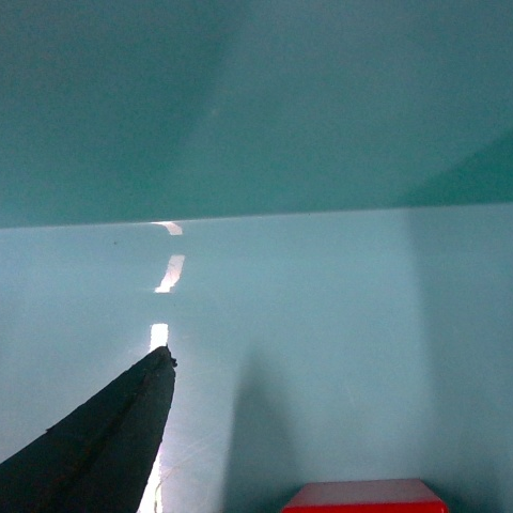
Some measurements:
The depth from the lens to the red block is 9.1 cm.
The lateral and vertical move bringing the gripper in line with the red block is 0.2 cm right and 1.7 cm down.
